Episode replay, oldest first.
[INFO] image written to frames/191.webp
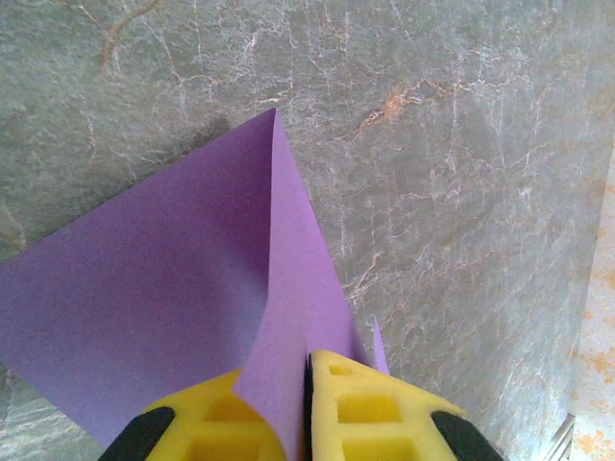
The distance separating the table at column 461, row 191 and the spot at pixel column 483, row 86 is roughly 2.7 inches.
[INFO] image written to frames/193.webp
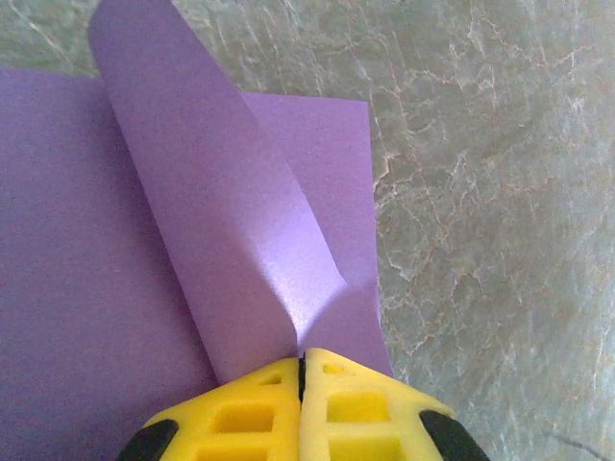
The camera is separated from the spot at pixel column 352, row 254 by 4.2 inches.
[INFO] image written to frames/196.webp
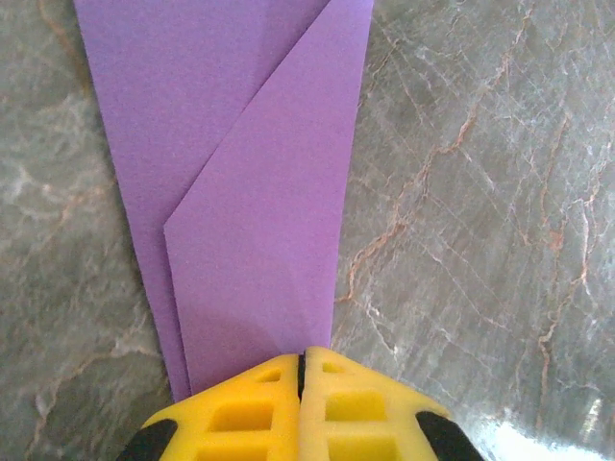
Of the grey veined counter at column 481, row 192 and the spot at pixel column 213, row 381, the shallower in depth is the spot at pixel column 213, row 381.
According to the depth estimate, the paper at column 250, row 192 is 3.5 inches from the camera.
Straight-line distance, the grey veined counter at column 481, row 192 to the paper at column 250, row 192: 3.8 inches.
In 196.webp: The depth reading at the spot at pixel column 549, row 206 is 6.6 inches.
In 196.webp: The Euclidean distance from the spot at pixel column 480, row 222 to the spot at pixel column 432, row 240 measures 1.1 inches.
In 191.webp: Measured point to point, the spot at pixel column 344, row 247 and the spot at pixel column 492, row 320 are 8.1 inches apart.
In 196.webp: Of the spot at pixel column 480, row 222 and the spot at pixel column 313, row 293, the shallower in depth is the spot at pixel column 313, row 293.
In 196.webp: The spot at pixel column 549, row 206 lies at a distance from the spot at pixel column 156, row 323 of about 6.7 inches.
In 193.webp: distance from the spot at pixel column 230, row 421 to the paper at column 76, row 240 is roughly 1.6 inches
